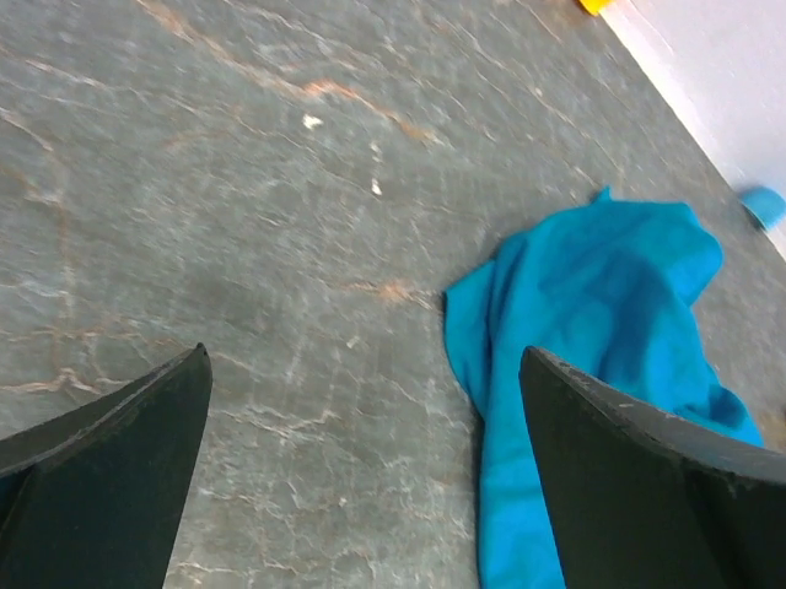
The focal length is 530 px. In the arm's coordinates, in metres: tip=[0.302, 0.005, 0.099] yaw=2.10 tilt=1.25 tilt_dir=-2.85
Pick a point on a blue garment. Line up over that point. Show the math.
Blue garment: pixel (586, 291)
Going straight down, the gripper lands at: (246, 393)
Gap right in the image ≈ 0.166 m
Gap up in the image ≈ 0.057 m
Image right, in the arm's axes = (cos(yaw), sin(yaw)) = (cos(2.10), sin(2.10)) = (-0.505, 0.863)
Image up, in the arm's axes = (-sin(yaw), cos(yaw)) = (-0.863, -0.505)
Move = gap right · image right + gap up · image up = 0.166 · (-0.505, 0.863) + 0.057 · (-0.863, -0.505) = (-0.133, 0.114) m
Target = tip + move = (0.302, 0.005) + (-0.133, 0.114) = (0.169, 0.119) m
Distance to move = √((-0.133)² + 0.114²) = 0.175 m
Lined up before moving (within 0.02 m)? 0.175 ≥ 0.02, so no
